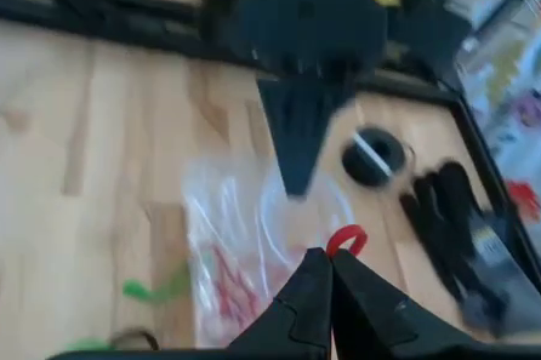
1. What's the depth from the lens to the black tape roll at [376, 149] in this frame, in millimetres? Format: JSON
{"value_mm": 456}
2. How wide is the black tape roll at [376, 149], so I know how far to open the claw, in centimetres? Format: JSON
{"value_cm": 6.0}
